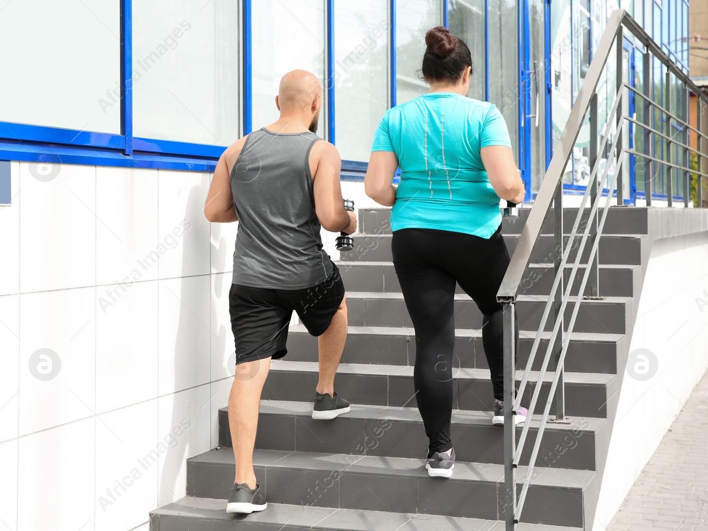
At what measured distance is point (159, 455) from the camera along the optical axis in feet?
11.6

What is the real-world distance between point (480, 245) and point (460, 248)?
0.08m

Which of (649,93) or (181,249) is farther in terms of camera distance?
(649,93)

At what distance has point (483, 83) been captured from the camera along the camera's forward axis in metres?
8.05

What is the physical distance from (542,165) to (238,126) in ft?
17.8

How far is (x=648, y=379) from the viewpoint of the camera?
4.84m

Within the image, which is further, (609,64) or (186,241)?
(609,64)

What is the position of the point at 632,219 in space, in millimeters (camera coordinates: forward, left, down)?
(4528, -1562, -260)

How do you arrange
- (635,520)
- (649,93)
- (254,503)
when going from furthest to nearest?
(649,93) → (635,520) → (254,503)

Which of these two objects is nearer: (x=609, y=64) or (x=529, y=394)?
(x=529, y=394)

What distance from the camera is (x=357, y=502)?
3381 millimetres

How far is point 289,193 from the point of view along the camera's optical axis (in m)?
3.33

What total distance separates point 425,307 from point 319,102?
1.06 meters

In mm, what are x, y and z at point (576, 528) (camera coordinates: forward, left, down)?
(3044, -842, 995)

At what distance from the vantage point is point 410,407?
3906mm

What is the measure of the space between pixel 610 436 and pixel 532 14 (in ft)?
21.4

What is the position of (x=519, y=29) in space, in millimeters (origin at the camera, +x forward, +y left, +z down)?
(8601, -1765, -2527)

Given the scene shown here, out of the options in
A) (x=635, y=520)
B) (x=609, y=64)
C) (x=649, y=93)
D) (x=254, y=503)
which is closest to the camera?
(x=254, y=503)

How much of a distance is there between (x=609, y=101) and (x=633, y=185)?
585 cm

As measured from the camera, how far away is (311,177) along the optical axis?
3338 millimetres

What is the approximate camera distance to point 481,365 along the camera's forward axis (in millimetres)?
4059

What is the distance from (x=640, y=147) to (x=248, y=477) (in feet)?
39.7

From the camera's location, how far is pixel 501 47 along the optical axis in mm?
8403
